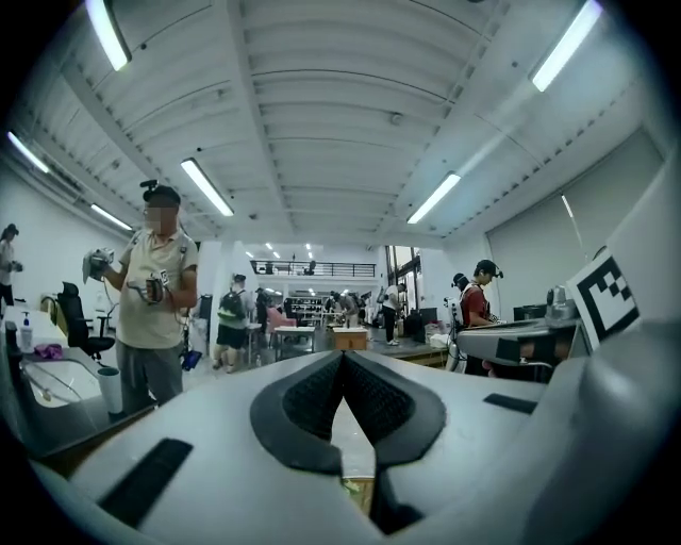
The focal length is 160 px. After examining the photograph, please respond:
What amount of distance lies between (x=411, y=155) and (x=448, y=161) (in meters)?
0.525

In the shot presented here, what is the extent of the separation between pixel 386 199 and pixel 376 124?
1.314 m

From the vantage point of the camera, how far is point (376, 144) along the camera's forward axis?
1508 mm

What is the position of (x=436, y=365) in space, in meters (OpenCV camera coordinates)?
(1.745, 1.752, 2.452)

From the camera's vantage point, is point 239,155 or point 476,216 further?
point 476,216

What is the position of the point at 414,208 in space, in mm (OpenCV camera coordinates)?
(1307, -1129, 2646)

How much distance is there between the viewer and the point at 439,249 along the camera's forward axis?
3.814 metres

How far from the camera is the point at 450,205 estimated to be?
8.197ft

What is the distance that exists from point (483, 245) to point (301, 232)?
155.03 inches

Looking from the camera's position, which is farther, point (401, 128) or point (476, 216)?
point (476, 216)

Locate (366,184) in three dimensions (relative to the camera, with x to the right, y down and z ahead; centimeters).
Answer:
(35.9, -125.1, 215.9)

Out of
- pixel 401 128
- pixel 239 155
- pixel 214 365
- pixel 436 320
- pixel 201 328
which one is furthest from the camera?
pixel 436 320

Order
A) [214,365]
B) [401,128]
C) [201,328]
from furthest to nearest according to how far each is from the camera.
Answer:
[201,328] > [214,365] > [401,128]

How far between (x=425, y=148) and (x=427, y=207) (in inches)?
32.20

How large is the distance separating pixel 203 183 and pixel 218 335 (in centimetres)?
228.7

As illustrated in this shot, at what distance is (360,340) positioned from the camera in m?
2.726

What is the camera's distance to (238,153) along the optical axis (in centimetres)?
148.3

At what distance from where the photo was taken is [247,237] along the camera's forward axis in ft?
10.622

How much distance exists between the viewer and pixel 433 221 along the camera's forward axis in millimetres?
3070

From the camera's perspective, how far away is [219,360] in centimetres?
214.6

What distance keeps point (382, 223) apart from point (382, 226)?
0.076 meters

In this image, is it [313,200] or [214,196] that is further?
[313,200]

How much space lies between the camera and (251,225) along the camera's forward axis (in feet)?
10.324
